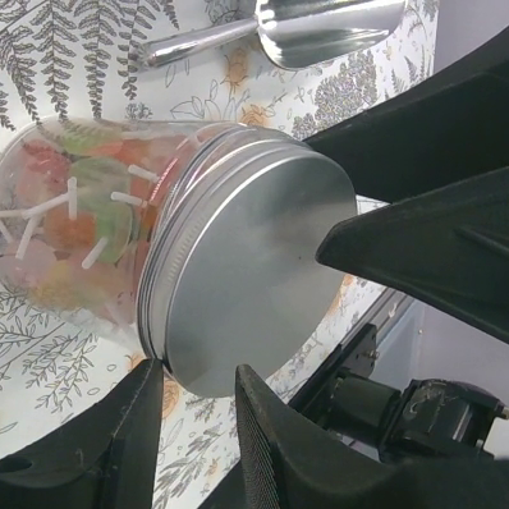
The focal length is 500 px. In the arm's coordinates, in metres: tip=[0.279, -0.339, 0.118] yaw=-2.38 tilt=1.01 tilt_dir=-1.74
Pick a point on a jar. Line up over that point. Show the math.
Jar: pixel (168, 237)
Going straight down, the gripper lands at: (188, 369)
Offset right in the picture ≈ -0.007 m
Offset up in the picture ≈ 0.041 m
Picture right, in the arm's axes = (cos(yaw), sin(yaw)) = (cos(-2.38), sin(-2.38)) = (-0.724, -0.690)
Picture up, in the arm's axes = (-sin(yaw), cos(yaw)) = (0.690, -0.724)
Move = offset right * picture right + offset up * picture up = -0.007 * (-0.724, -0.690) + 0.041 * (0.690, -0.724) = (0.033, -0.025) m
Target = tip + move = (0.279, -0.339) + (0.033, -0.025) = (0.312, -0.364) m
Distance to move = sqrt(0.033^2 + (-0.025)^2) = 0.041 m
Lined up before moving (within 0.02 m)? 0.041 >= 0.02, so no
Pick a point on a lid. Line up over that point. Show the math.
Lid: pixel (237, 290)
Going straight down, the gripper lands at: (188, 369)
Offset right in the picture ≈ 0.013 m
Offset up in the picture ≈ 0.024 m
Picture right, in the arm's axes = (cos(yaw), sin(yaw)) = (cos(-2.38), sin(-2.38)) = (-0.724, -0.690)
Picture up, in the arm's axes = (-sin(yaw), cos(yaw)) = (0.690, -0.724)
Move = offset right * picture right + offset up * picture up = 0.013 * (-0.724, -0.690) + 0.024 * (0.690, -0.724) = (0.007, -0.026) m
Target = tip + move = (0.279, -0.339) + (0.007, -0.026) = (0.286, -0.365) m
Distance to move = sqrt(0.007^2 + (-0.026)^2) = 0.027 m
Lined up before moving (within 0.02 m)? 0.027 >= 0.02, so no
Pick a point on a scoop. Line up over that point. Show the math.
Scoop: pixel (305, 32)
Going straight down, the gripper lands at: (188, 369)
Offset right in the picture ≈ 0.167 m
Offset up in the picture ≈ 0.119 m
Picture right, in the arm's axes = (cos(yaw), sin(yaw)) = (cos(-2.38), sin(-2.38)) = (-0.724, -0.690)
Picture up, in the arm's axes = (-sin(yaw), cos(yaw)) = (0.690, -0.724)
Move = offset right * picture right + offset up * picture up = 0.167 * (-0.724, -0.690) + 0.119 * (0.690, -0.724) = (-0.039, -0.201) m
Target = tip + move = (0.279, -0.339) + (-0.039, -0.201) = (0.240, -0.540) m
Distance to move = sqrt((-0.039)^2 + (-0.201)^2) = 0.205 m
Lined up before moving (within 0.02 m)? 0.205 >= 0.02, so no
